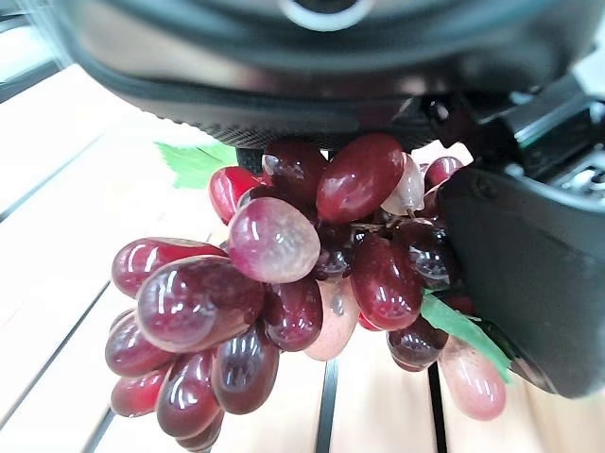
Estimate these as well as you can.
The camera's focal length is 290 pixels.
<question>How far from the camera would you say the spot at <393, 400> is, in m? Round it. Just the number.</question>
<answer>0.17</answer>
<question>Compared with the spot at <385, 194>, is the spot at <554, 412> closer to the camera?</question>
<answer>no</answer>
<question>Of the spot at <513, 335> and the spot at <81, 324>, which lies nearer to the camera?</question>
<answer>spot at <513, 335></answer>
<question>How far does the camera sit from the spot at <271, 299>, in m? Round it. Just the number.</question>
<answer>0.07</answer>
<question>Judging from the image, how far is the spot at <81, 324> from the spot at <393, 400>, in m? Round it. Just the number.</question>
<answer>0.24</answer>
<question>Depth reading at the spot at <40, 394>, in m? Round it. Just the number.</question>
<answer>0.19</answer>
